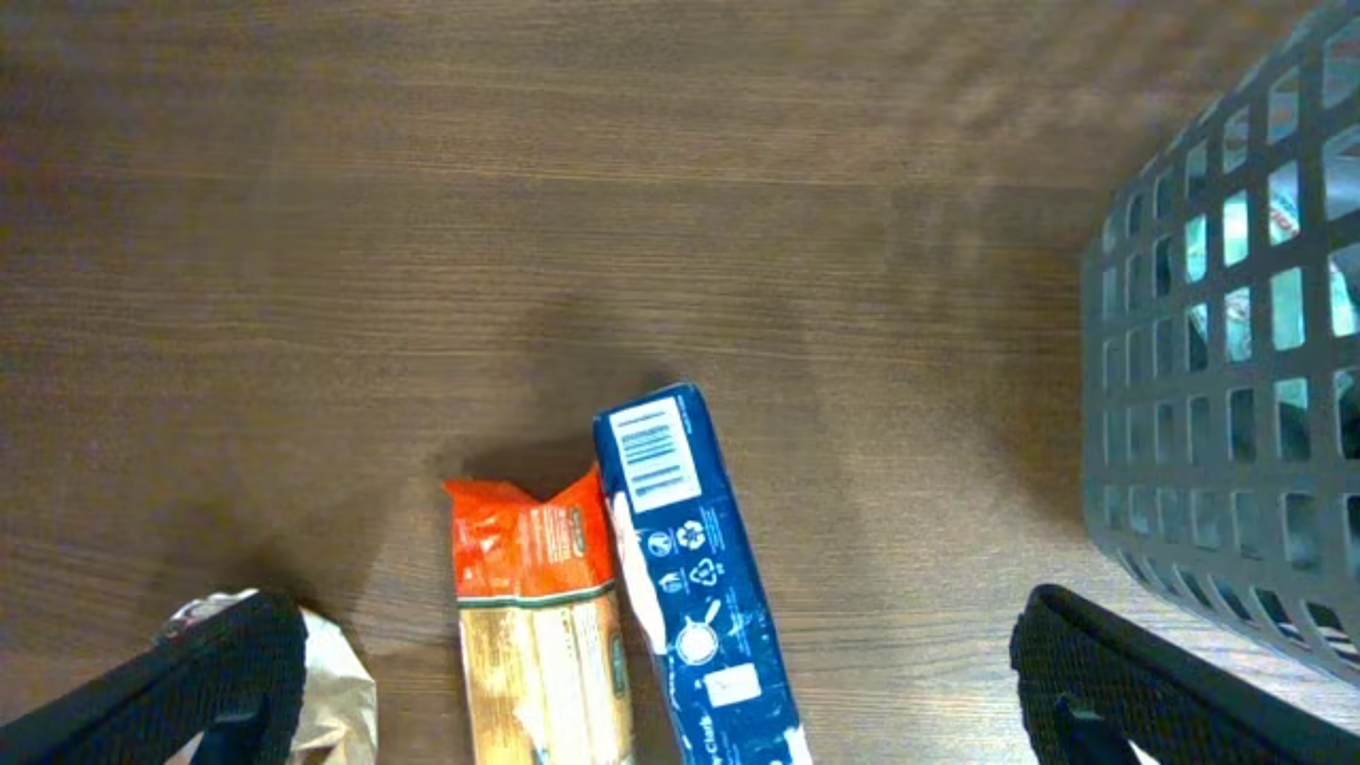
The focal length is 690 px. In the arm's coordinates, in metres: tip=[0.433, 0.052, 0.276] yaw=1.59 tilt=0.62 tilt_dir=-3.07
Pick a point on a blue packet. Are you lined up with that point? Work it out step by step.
Blue packet: at (691, 581)
Going straight down, the gripper lands at: (695, 537)
Gap right in the image: about -0.001 m
Gap up in the image: about -0.019 m
Image right, in the arm's axes = (cos(yaw), sin(yaw)) = (cos(1.59), sin(1.59)) = (-0.019, 1.000)
Image up, in the arm's axes = (-sin(yaw), cos(yaw)) = (-1.000, -0.019)
Move = gap right * image right + gap up * image up = -0.001 * (-0.019, 1.000) + (-0.019) * (-1.000, -0.019) = (0.019, -0.001) m
Goal = tip + move = (0.433, 0.052) + (0.019, -0.001) = (0.452, 0.051) m
Length of the move = sqrt(0.019^2 + (-0.001)^2) = 0.019 m
Lined up (within 0.02 m)? 0.019 < 0.02, so yes
